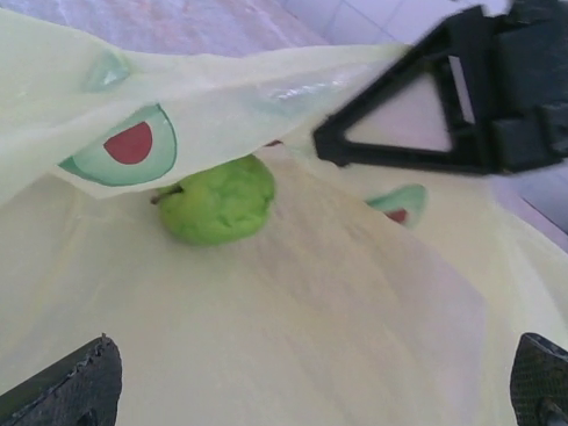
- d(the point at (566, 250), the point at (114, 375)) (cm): 54.7
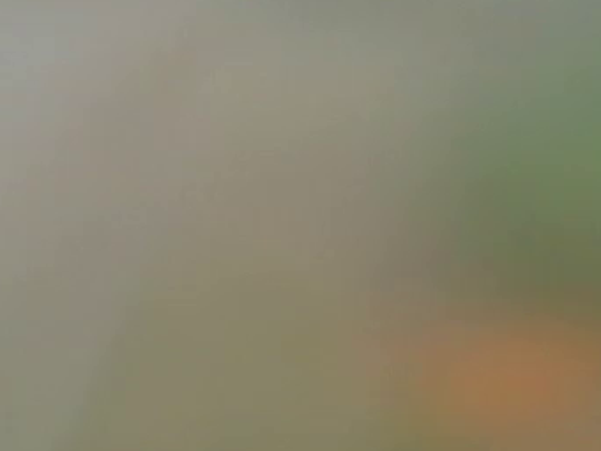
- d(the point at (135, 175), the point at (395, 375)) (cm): 10.3
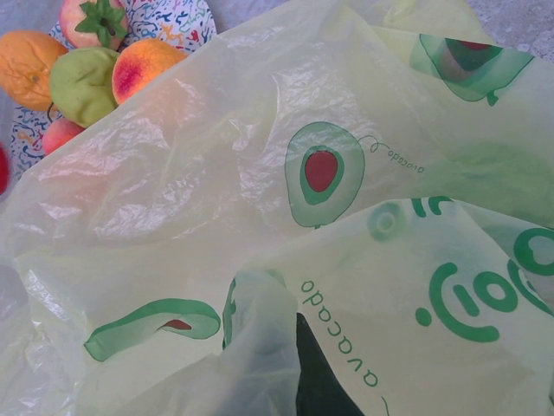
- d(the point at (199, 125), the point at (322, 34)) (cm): 9.0
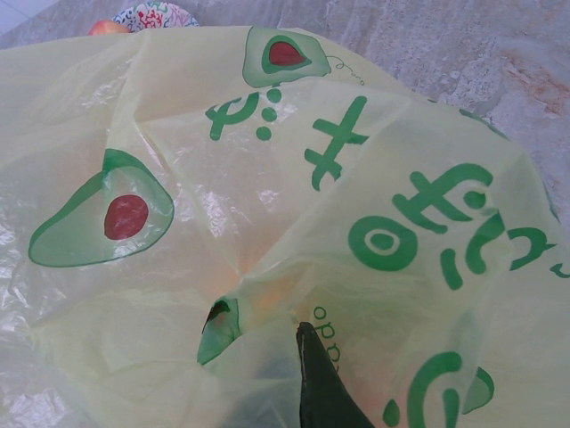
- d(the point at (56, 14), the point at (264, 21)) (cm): 37.2
